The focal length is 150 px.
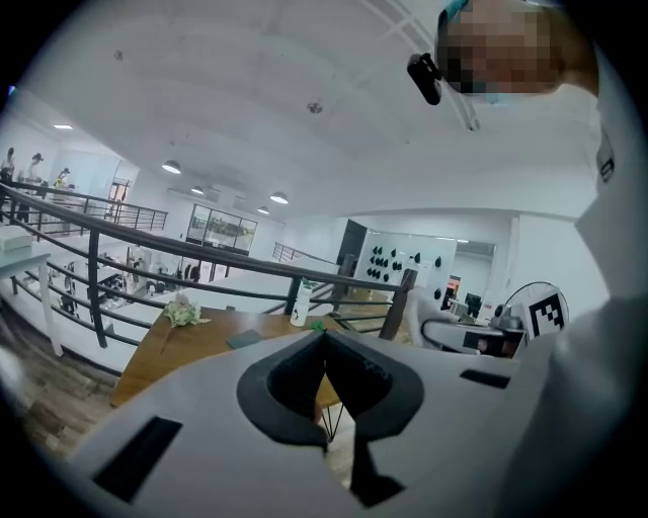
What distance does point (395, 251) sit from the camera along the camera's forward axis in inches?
167.42

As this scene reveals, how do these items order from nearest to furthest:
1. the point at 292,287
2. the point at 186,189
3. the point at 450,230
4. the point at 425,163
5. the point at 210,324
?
the point at 210,324, the point at 292,287, the point at 425,163, the point at 450,230, the point at 186,189

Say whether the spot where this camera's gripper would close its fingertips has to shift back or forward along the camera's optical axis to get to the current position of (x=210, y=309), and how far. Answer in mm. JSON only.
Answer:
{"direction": "forward", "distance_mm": 546}

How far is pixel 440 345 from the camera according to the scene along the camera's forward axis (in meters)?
0.157

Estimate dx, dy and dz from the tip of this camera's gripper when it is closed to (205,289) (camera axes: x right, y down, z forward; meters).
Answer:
(-0.707, 0.150, 0.654)

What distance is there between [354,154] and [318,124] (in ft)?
3.430

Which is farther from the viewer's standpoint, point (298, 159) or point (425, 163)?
point (298, 159)

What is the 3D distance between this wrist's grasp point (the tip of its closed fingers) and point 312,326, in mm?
683

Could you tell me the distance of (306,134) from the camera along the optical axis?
271.6cm

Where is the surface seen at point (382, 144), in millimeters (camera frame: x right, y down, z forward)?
(1182, -2241, 2560)

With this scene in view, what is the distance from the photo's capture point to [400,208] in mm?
2265

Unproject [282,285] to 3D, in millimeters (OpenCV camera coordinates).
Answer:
(-697, 525, 2578)

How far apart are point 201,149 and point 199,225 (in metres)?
2.995

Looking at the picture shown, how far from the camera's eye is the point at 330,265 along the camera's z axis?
303.3 centimetres

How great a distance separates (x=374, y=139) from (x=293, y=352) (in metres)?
3.532

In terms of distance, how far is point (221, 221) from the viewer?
5268 millimetres

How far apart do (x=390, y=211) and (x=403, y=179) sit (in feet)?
1.998

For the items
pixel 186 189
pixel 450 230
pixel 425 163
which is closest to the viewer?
pixel 425 163

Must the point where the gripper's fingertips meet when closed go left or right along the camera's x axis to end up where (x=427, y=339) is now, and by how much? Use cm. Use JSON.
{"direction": "right", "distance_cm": 13.7}

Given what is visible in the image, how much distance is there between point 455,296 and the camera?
3815 millimetres

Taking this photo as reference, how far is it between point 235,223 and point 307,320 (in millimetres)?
5970

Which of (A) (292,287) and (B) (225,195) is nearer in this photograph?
(A) (292,287)

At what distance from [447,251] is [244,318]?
4.208 metres

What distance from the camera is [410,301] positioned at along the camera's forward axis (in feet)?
0.659

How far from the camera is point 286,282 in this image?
2.612m

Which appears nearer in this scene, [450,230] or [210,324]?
[210,324]

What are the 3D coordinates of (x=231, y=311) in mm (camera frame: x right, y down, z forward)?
(-490, 297, 721)
